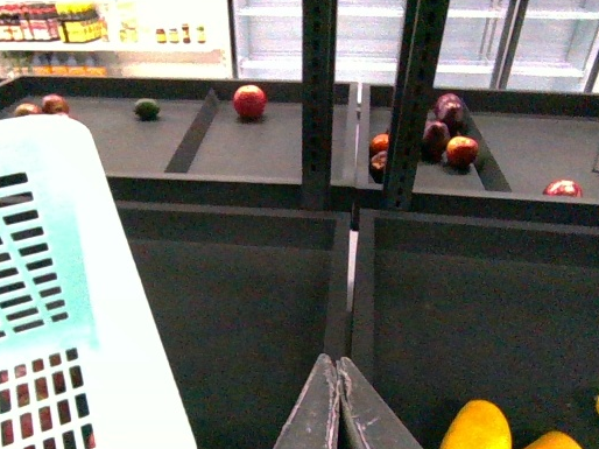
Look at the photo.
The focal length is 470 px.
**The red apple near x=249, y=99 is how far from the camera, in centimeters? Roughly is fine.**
About 131 cm.

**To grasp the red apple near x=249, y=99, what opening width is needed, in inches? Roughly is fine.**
About 4 in.

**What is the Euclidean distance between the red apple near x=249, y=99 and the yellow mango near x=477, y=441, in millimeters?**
About 1100 mm.

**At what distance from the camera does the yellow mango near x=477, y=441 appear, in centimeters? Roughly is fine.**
About 49 cm.

